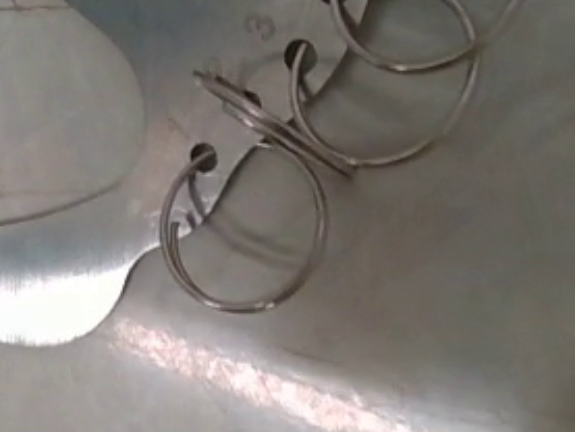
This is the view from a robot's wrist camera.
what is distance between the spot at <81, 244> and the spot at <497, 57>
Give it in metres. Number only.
0.066
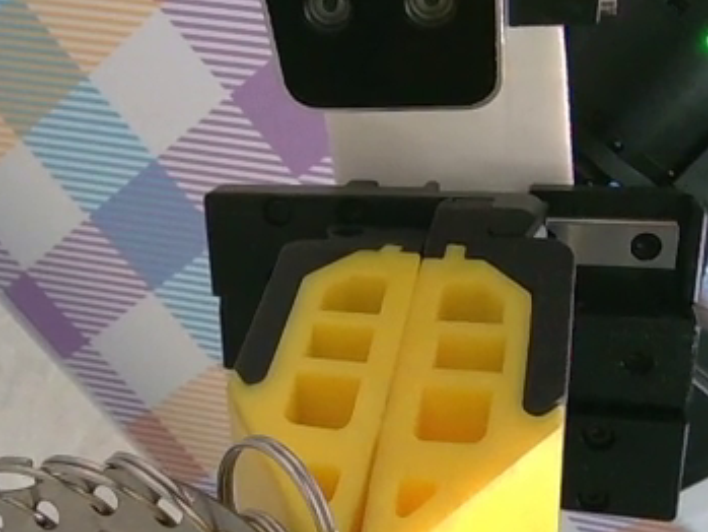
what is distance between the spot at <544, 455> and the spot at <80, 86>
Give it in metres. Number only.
0.642
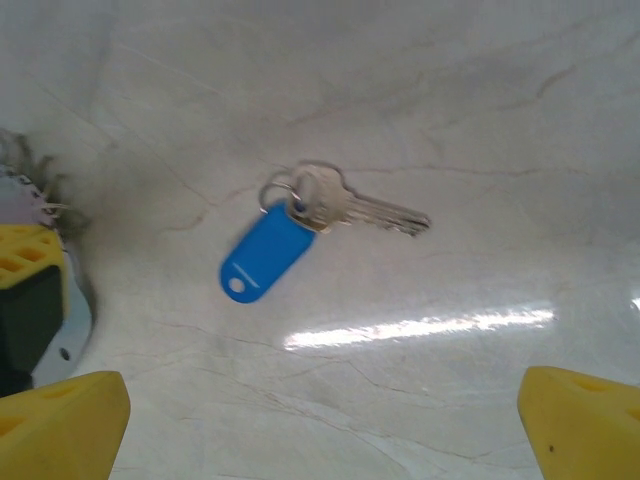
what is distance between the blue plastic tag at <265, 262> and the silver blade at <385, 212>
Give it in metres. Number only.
0.051
